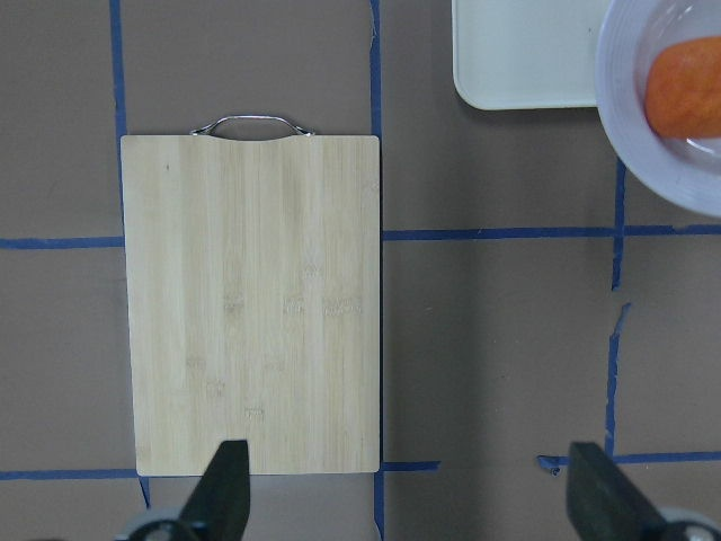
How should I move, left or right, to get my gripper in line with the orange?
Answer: right
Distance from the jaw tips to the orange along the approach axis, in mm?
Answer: around 204 millimeters
